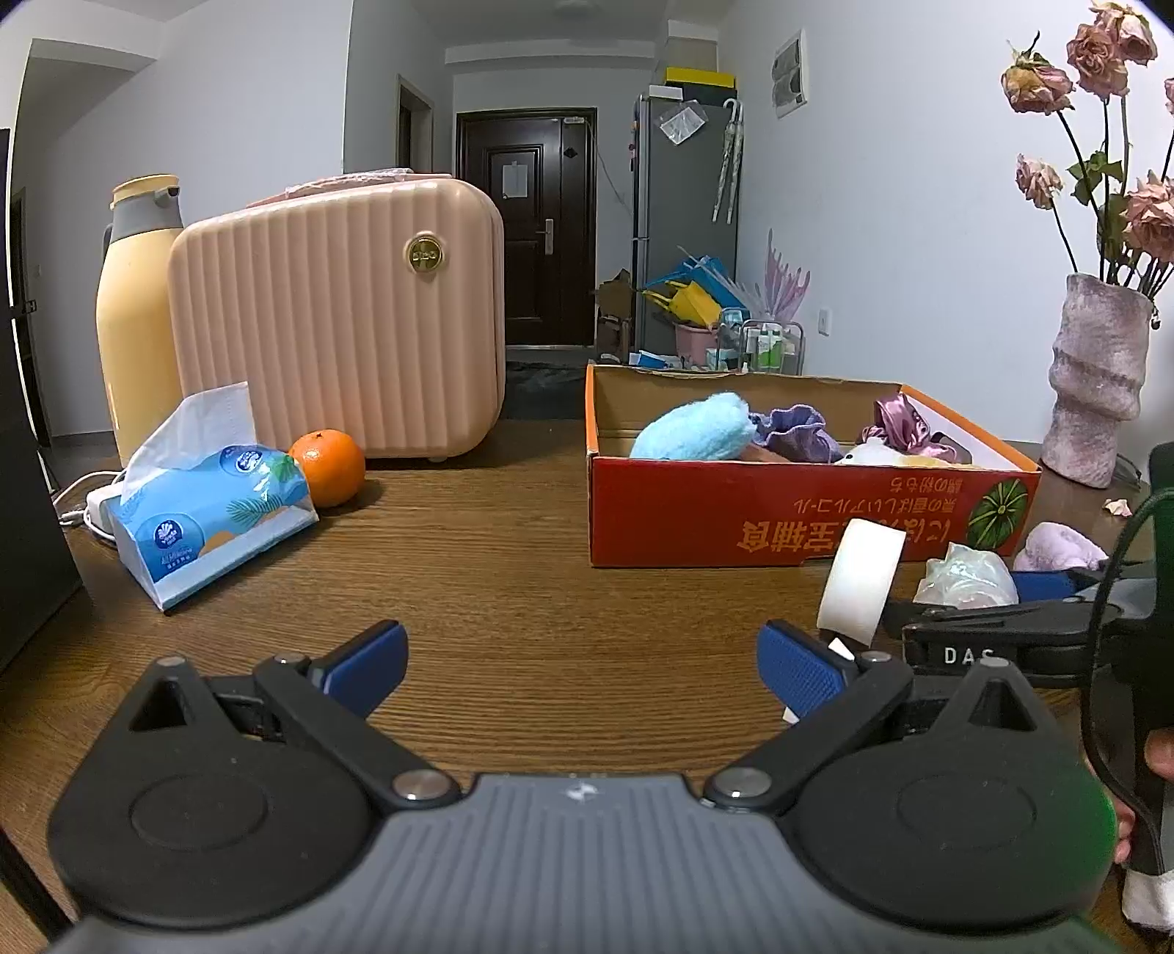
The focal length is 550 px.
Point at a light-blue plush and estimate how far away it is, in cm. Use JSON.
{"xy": [715, 428], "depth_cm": 32.4}
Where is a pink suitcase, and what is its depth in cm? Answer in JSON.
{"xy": [352, 296], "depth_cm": 38.8}
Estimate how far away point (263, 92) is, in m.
1.889
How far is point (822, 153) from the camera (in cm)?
157.2
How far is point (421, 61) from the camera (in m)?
2.905
